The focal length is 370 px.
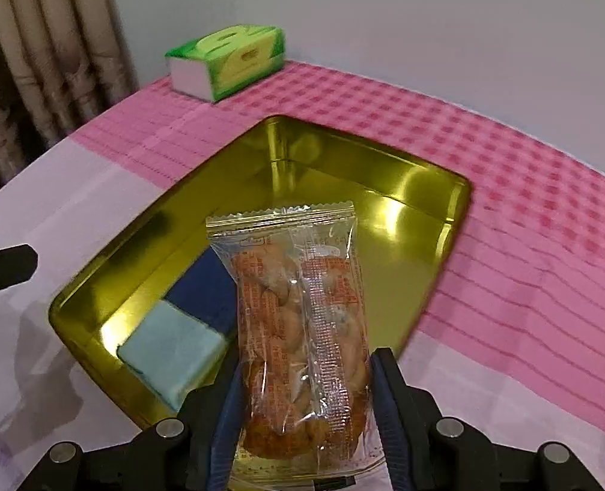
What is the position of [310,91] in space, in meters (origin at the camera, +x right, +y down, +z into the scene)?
(0.009, -0.186, 0.420)

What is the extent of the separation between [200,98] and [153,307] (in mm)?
307

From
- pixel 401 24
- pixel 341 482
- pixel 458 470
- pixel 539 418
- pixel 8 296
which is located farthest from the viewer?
pixel 401 24

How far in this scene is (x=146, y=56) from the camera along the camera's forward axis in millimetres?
702

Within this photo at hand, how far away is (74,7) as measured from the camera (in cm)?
58.8

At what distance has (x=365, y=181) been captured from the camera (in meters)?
0.285

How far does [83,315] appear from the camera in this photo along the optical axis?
0.199m

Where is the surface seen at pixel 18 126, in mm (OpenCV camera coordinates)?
(-636, -275, 623)

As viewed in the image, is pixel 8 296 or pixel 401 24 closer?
pixel 8 296

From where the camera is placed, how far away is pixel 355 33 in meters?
0.412

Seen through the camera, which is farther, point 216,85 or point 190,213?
point 216,85

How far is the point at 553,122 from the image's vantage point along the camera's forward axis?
327 mm

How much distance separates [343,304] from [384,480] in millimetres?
111

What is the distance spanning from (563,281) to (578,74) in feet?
0.756

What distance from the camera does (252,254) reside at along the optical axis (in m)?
0.124

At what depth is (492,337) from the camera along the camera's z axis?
0.666 ft

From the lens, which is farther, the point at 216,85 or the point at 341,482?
the point at 216,85

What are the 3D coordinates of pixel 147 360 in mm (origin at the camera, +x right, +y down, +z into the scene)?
(-86, 63, 185)

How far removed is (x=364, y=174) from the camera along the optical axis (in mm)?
280

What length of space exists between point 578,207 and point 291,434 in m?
0.332

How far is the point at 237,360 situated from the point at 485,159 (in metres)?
0.317

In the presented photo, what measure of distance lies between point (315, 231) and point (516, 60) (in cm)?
34.8

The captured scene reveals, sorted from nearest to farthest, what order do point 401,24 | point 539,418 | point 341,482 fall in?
point 341,482
point 539,418
point 401,24
